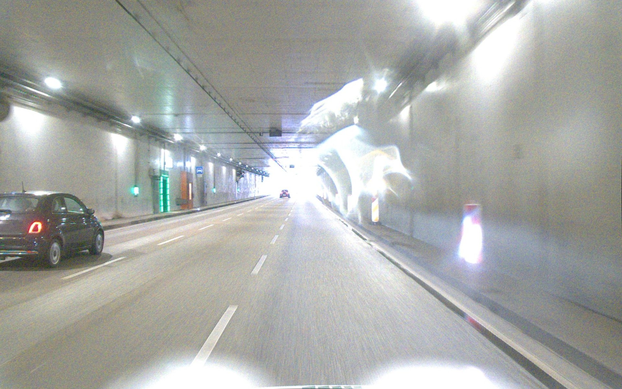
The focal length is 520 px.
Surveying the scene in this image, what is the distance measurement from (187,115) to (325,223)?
27.7 feet

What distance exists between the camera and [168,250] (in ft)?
45.0

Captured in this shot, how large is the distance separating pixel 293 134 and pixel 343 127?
5.09 metres

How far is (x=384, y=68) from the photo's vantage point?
16.3 m

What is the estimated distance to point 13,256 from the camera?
8813mm

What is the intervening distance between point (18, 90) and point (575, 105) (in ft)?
52.8

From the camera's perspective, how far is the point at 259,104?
22.9 metres

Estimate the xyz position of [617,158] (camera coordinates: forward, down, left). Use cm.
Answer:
(587, -35, -338)

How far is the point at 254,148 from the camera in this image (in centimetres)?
4833

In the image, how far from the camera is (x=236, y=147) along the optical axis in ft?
149

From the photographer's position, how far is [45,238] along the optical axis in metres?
9.96

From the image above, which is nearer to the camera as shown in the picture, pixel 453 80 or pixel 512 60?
pixel 512 60

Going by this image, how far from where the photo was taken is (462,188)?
11.6 m

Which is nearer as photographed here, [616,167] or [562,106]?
[616,167]

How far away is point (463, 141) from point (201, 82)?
9.98 meters

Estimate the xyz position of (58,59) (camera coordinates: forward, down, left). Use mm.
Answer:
(14706, -3542, 7241)

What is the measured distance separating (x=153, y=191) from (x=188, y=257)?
20.3 meters

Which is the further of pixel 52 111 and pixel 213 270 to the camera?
pixel 52 111

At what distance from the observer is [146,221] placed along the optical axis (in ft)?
83.4

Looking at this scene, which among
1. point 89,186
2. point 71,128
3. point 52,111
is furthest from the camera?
point 89,186

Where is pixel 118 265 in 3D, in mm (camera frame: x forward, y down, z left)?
(10905, 1475, 4131)

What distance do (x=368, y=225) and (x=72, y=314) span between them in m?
15.9

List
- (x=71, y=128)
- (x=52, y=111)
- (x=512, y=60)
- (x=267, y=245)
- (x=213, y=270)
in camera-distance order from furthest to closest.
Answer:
(x=71, y=128), (x=52, y=111), (x=267, y=245), (x=213, y=270), (x=512, y=60)
